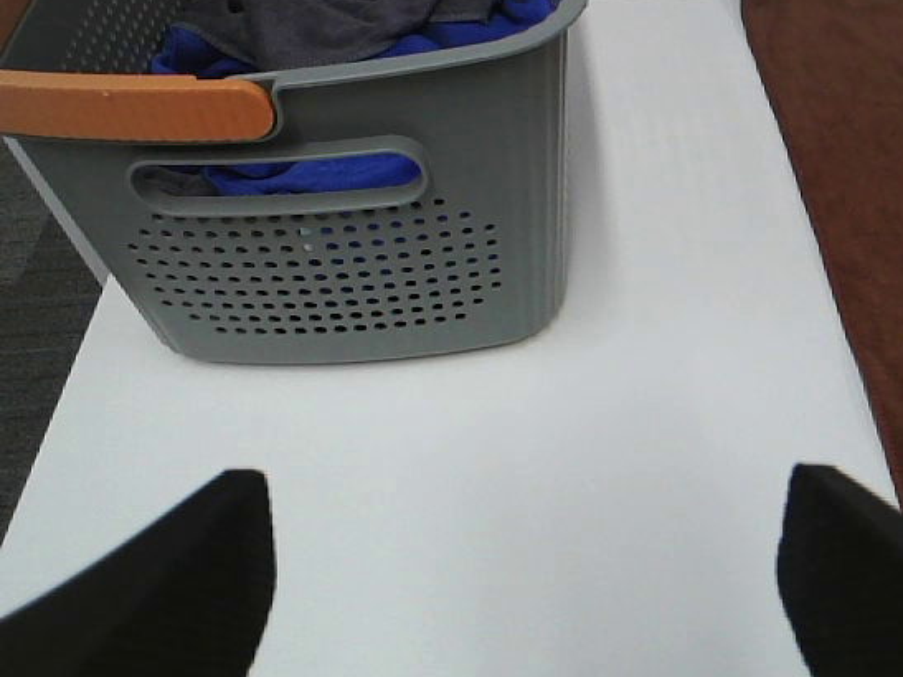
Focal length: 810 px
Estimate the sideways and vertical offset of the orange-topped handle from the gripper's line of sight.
left 138 millimetres, up 36 millimetres
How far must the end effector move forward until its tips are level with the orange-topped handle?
203 millimetres
